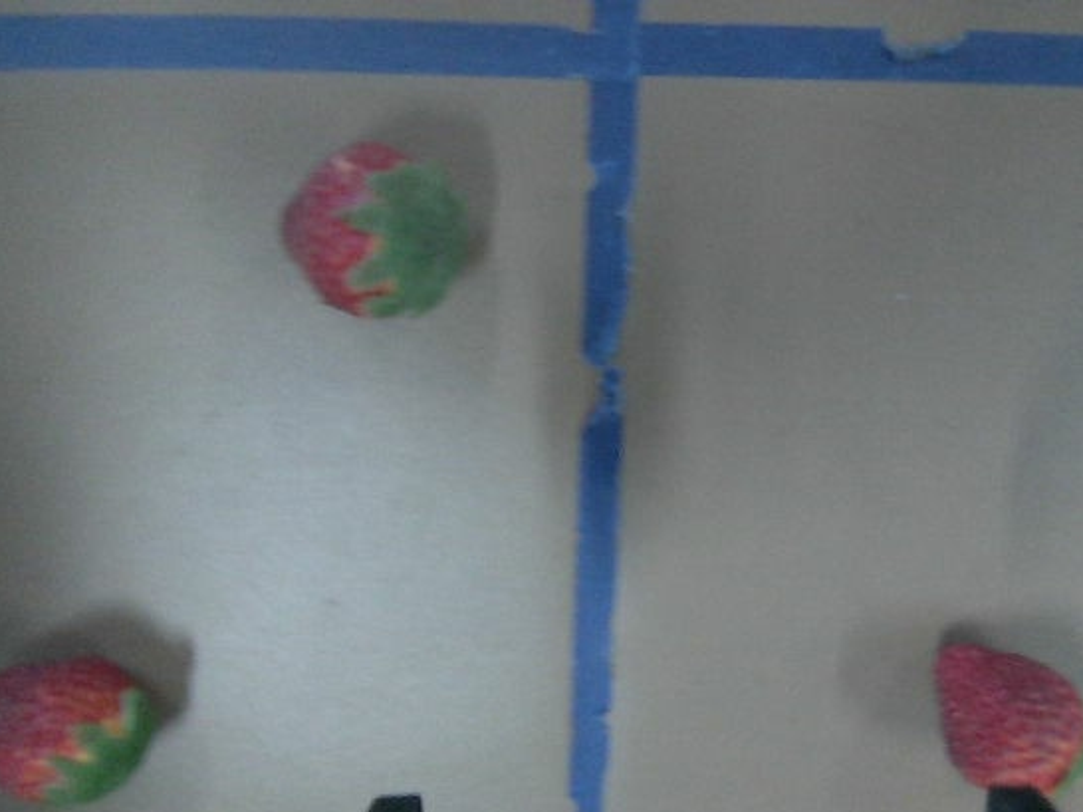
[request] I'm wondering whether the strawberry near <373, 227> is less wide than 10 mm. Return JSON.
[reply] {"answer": false}
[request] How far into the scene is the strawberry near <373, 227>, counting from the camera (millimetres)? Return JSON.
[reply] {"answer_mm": 162}
